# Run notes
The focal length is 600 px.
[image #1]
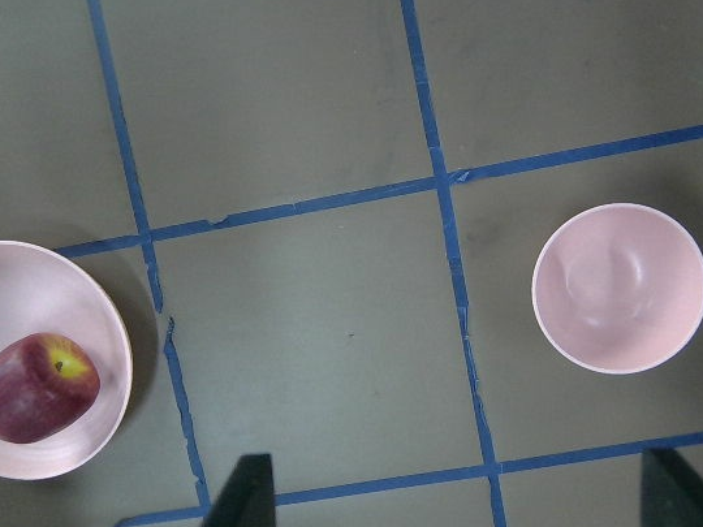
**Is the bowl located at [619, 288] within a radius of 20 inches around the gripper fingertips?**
yes

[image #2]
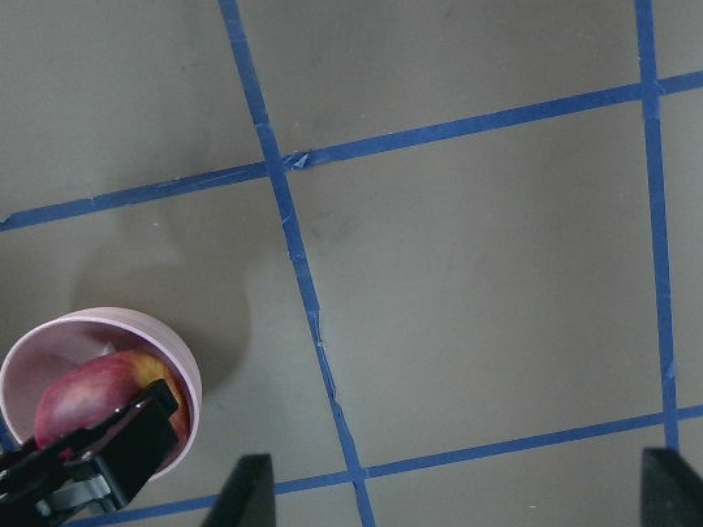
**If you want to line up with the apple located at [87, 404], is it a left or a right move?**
left

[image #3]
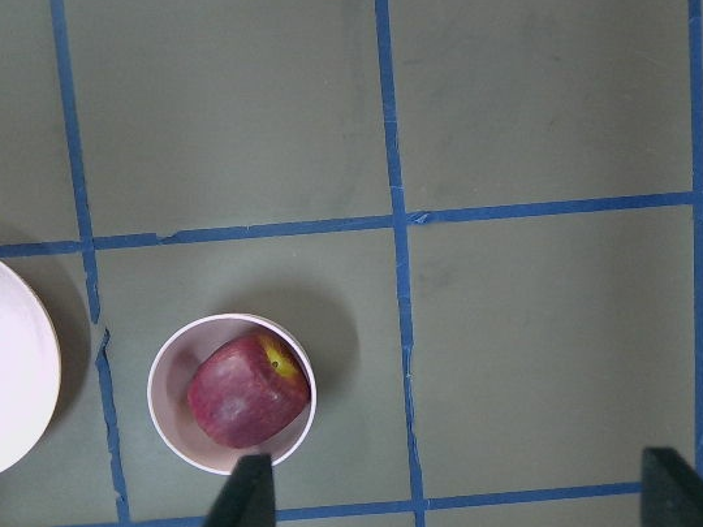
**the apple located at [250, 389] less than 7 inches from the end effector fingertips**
no

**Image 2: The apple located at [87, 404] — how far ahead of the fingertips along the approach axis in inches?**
6.5 inches

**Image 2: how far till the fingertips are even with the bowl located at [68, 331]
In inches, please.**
8.0 inches

